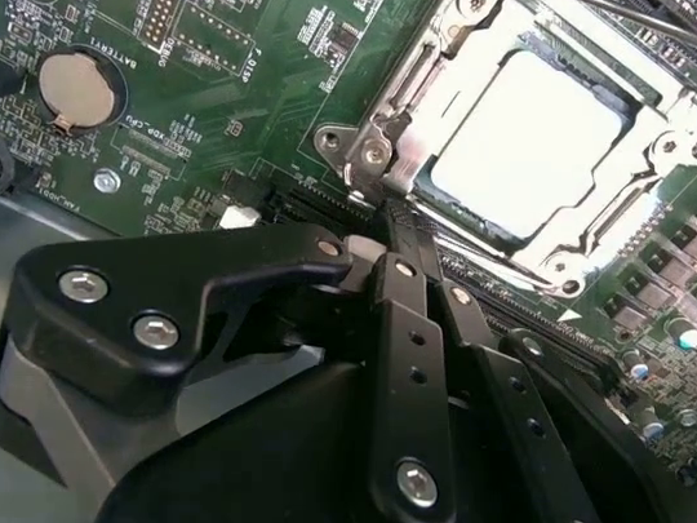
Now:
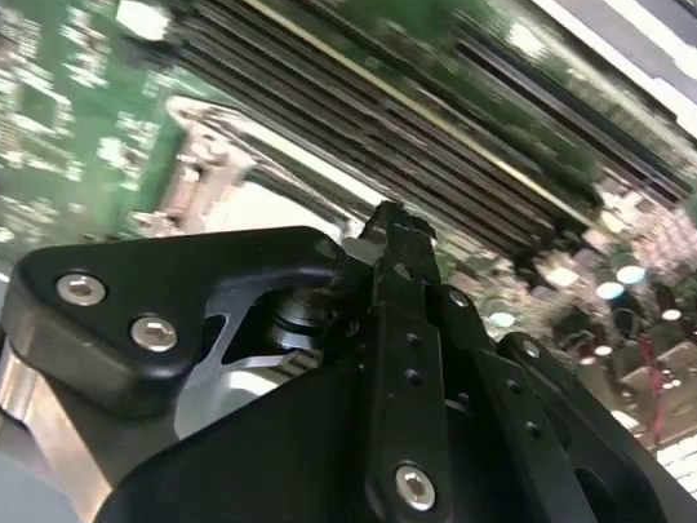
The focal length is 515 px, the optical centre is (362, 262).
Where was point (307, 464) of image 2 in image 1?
on the gripper
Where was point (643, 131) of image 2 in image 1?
out of view
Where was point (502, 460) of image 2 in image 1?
on the gripper
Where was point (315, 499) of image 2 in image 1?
on the gripper
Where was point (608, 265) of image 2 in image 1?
out of view
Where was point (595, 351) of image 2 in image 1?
out of view
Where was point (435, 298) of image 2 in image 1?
on the gripper
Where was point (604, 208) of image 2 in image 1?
out of view
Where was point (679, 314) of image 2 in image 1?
out of view
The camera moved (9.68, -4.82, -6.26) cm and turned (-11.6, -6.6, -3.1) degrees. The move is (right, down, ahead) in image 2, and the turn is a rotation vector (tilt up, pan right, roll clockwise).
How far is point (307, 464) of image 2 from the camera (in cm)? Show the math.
Match in image 1: it moves with the camera, so can't triangulate
Depth ≈ 6.7 cm
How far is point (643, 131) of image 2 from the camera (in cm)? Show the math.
Match in image 1: out of view, so can't triangulate
Depth ≈ 15.3 cm
